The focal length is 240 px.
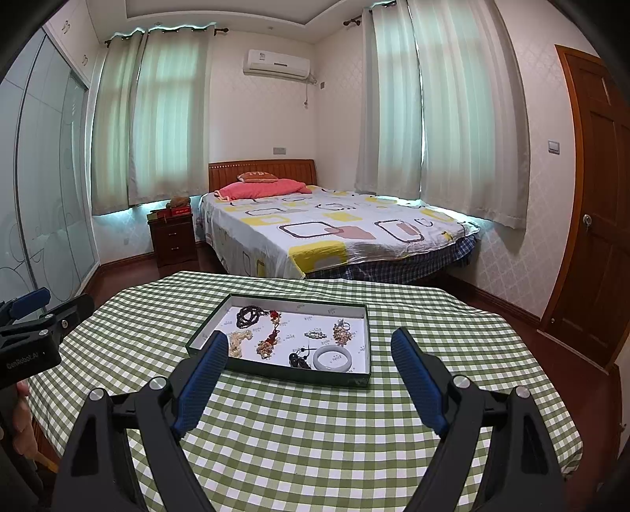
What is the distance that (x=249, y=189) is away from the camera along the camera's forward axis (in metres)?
2.208

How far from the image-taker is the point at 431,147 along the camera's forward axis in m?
1.507

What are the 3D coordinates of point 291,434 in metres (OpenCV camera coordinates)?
(-0.024, 0.228, 0.279)

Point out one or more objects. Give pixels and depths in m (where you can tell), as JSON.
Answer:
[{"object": "dark bead bracelet", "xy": [247, 315]}, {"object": "cream bead string", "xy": [238, 342]}, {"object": "small silver brooch", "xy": [316, 335], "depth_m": 0.484}, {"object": "pale jade bangle", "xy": [333, 357]}, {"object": "wooden door", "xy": [595, 221]}]

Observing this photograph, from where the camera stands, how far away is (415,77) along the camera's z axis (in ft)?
4.465

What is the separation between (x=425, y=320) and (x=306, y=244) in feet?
1.537

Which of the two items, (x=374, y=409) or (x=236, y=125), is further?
(x=236, y=125)

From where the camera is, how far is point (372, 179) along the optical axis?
6.966ft

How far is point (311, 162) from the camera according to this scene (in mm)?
2967

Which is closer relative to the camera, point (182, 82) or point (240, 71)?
point (182, 82)

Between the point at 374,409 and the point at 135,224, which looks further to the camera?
the point at 135,224

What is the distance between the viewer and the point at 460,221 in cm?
145.3

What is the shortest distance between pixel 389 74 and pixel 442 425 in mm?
2443

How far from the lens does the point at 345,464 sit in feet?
0.760

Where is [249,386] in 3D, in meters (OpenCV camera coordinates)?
(-0.096, 0.192, 0.357)

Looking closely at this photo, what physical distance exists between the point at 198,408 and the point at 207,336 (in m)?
0.435

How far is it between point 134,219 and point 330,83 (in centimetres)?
278.8

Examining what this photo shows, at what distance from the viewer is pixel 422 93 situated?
4.628ft
